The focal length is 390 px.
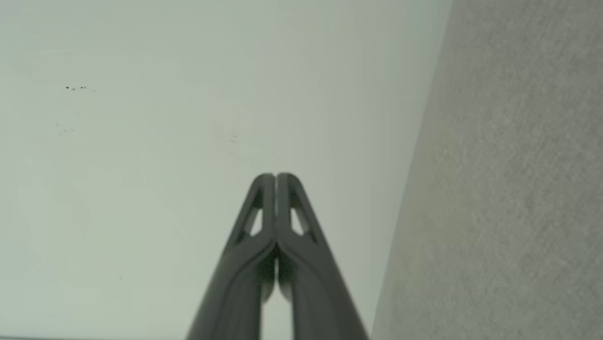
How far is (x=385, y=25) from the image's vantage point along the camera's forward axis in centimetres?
54.4

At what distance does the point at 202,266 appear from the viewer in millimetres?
841

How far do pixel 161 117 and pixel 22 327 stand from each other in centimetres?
80.2

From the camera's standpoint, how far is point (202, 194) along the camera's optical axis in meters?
0.726

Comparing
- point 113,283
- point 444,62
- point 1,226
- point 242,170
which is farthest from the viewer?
point 113,283

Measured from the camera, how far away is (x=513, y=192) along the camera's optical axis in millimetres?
235

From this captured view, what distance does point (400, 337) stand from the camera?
0.459 m

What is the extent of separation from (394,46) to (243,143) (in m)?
0.285

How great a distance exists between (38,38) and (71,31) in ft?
0.191

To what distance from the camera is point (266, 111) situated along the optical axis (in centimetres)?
62.2

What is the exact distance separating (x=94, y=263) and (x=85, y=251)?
0.125ft

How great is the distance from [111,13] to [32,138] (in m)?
0.293

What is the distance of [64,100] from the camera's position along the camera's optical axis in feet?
2.005

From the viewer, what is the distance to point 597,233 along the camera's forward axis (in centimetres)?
17.6

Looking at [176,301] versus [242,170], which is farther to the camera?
[176,301]

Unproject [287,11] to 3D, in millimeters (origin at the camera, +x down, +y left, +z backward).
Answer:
(-221, 19, -533)

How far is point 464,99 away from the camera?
30.2 centimetres

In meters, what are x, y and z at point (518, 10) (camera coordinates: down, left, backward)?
(-0.094, -0.127, -0.232)

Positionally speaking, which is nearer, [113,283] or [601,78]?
[601,78]

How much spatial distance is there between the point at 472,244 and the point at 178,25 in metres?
0.474

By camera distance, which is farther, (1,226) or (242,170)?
(1,226)

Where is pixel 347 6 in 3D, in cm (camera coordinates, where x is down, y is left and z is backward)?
(-22.4, -6.3, -53.0)

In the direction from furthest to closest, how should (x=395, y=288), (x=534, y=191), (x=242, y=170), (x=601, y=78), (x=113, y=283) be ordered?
(x=113, y=283) → (x=242, y=170) → (x=395, y=288) → (x=534, y=191) → (x=601, y=78)
